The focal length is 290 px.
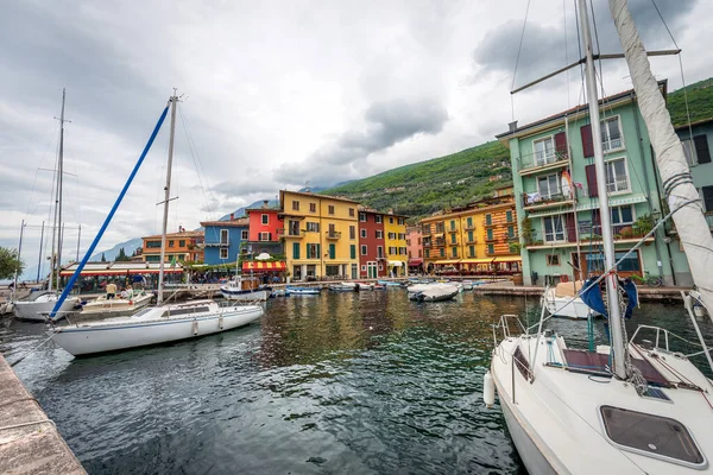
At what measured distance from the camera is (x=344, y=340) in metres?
12.7

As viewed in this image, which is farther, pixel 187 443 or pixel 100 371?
pixel 100 371

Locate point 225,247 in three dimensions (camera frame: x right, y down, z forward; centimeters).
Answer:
(-2016, 155, 4425)

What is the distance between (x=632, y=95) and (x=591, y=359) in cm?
2596

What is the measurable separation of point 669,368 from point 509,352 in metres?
2.35

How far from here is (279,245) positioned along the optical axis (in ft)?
131

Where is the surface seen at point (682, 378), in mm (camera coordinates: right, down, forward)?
(4832, 2086, 4270)

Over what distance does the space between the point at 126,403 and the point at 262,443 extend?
455 cm

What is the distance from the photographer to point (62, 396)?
805 cm

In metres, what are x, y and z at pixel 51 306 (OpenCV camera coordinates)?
(-20.82, 4.75, 19.69)

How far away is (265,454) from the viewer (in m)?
5.28

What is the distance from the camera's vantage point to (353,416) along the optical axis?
21.1 ft

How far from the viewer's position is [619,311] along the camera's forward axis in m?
4.39

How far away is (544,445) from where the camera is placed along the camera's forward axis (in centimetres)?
317

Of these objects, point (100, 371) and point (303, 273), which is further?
point (303, 273)

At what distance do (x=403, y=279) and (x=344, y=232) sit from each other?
11.8 meters

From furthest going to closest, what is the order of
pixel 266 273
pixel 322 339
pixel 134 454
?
pixel 266 273 > pixel 322 339 > pixel 134 454

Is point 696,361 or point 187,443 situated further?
point 696,361

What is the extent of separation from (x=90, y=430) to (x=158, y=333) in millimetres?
6480

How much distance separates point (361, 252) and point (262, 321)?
30.1 metres

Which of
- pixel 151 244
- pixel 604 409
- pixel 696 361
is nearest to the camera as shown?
pixel 604 409

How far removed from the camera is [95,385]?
340 inches

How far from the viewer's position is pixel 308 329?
49.8 ft
